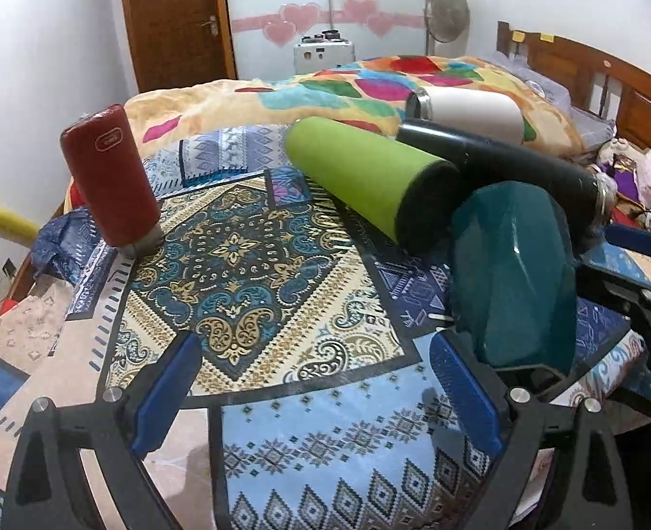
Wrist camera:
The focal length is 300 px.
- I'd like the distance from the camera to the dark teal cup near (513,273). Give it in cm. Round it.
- 10 centimeters.
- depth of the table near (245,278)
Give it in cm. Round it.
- 19 centimeters.
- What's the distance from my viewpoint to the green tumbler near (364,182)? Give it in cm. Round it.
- 19 centimeters.
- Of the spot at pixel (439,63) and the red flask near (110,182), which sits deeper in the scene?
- The spot at pixel (439,63).
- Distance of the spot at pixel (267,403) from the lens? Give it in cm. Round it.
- 13 centimeters.
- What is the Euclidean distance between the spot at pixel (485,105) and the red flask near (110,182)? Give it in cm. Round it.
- 37 centimeters.
